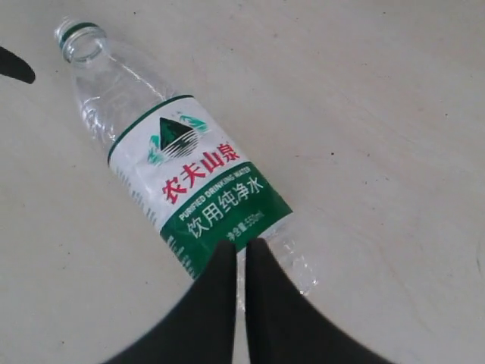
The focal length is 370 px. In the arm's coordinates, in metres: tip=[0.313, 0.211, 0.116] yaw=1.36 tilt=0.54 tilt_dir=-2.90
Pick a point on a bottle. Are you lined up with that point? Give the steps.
Bottle: pixel (194, 183)
Where the gripper would land: (284, 238)
Error right in the image ≈ -0.040 m
Error up in the image ≈ 0.030 m
Image right, in the arm's axes = (cos(yaw), sin(yaw)) = (cos(1.36), sin(1.36)) = (0.209, 0.978)
Image up, in the arm's axes = (-sin(yaw), cos(yaw)) = (-0.978, 0.209)
Move = error right · image right + error up · image up = -0.040 · (0.209, 0.978) + 0.030 · (-0.978, 0.209) = (-0.038, -0.033) m
New position = tip + move = (0.313, 0.211) + (-0.038, -0.033) = (0.275, 0.178) m
Distance to move = √((-0.038)² + (-0.033)²) = 0.050 m
Lined up (within 0.02 m)? 0.050 ≥ 0.02, so no
